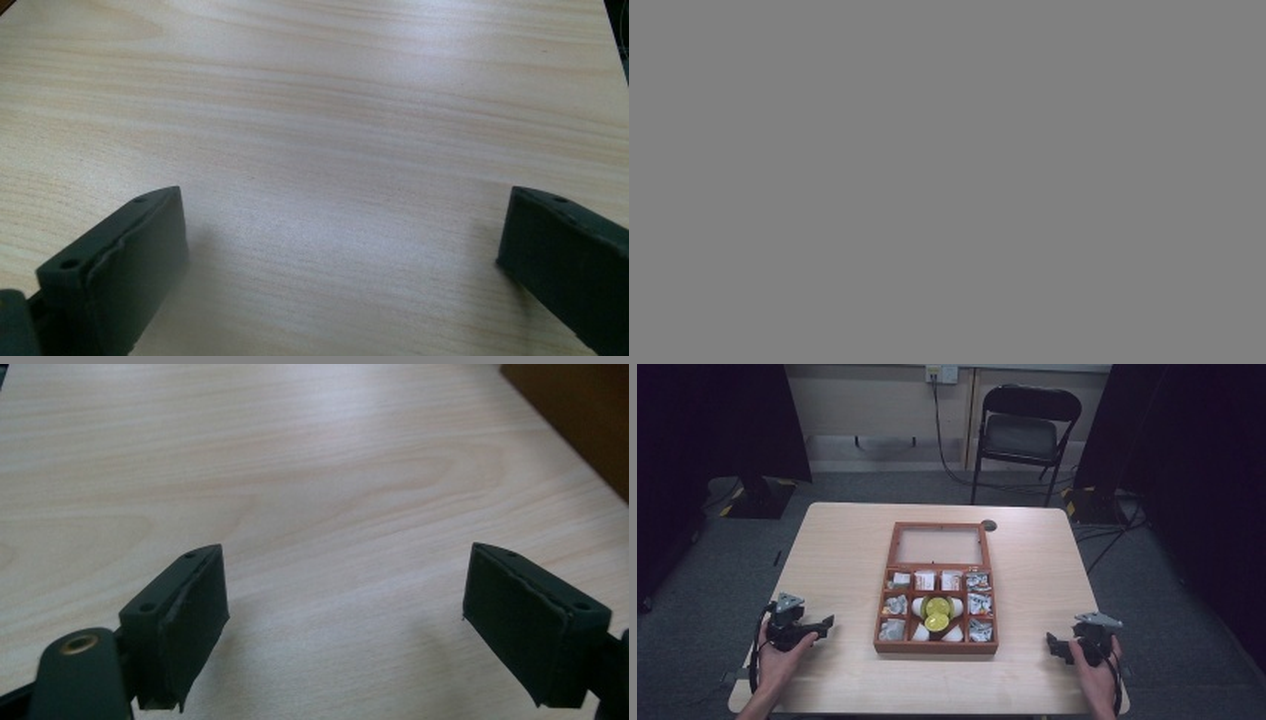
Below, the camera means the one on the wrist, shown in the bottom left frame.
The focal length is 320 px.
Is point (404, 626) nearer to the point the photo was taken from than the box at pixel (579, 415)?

Yes

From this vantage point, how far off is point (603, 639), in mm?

It's about 60 millimeters away.

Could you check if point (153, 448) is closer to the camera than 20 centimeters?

Yes

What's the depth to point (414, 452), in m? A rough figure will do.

0.16 meters, roughly.

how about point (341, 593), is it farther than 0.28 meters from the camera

No

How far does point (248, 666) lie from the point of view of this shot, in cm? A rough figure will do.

About 11 centimeters.

